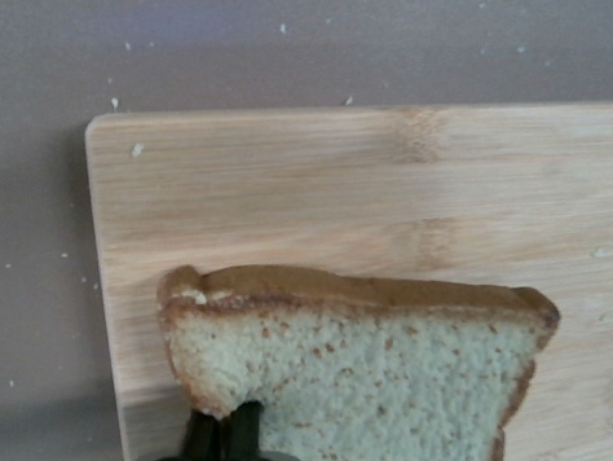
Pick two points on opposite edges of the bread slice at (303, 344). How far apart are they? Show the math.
Physical span ≈ 12.2 cm
Edge pixels: (156, 293), (511, 417)
Apparent span = sqrt((511 - 156)^2 + (417 - 293)^2) = 376 px
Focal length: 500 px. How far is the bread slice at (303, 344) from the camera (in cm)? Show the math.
Depth = focal length * physical span / apparent span = 500 * 12.2 / 376 = 16.2 cm
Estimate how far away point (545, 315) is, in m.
0.15
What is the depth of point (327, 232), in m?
0.16
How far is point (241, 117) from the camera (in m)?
0.14
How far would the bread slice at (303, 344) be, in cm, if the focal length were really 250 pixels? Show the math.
Depth = focal length * physical span / apparent span = 250 * 12.2 / 376 = 8.1 cm
